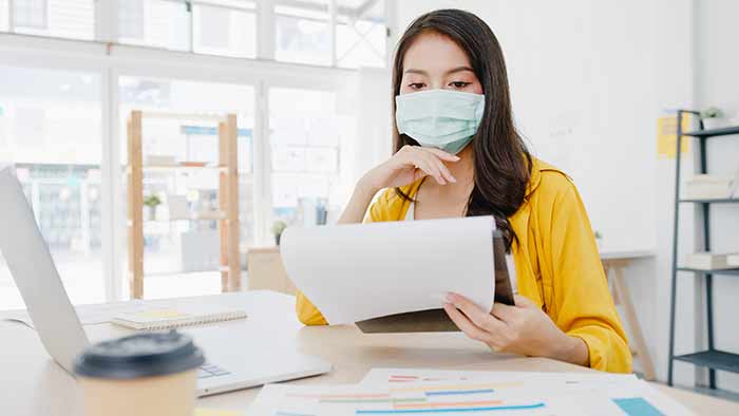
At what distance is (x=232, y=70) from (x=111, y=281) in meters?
2.01

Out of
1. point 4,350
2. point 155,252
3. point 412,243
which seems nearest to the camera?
point 412,243

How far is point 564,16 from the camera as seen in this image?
14.3 ft

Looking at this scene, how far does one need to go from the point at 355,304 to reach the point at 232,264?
416 centimetres

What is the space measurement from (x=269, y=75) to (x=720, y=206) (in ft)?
12.0

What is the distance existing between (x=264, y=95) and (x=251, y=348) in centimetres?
459

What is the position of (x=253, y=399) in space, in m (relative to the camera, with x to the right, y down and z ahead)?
(-0.15, 0.24, 0.77)

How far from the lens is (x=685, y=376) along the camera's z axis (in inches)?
143

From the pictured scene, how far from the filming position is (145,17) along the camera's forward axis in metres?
4.95

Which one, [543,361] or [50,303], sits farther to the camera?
[543,361]

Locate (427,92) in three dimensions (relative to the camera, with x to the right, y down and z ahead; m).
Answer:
(0.13, -0.27, 1.40)

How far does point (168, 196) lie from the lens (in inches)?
188

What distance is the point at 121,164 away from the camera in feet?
16.0

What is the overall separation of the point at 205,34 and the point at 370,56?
1592mm

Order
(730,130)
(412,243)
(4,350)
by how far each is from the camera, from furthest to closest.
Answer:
1. (730,130)
2. (4,350)
3. (412,243)

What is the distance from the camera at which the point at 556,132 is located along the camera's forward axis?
439 cm

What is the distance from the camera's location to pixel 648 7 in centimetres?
381

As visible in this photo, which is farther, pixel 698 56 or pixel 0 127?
pixel 0 127

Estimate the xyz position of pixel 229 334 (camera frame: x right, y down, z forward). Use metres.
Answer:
(-0.27, 0.25, 1.19)

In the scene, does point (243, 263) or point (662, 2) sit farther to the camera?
point (243, 263)

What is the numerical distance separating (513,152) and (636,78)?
2918 mm

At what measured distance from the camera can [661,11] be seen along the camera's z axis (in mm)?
3705

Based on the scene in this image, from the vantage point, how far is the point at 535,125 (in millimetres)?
4543
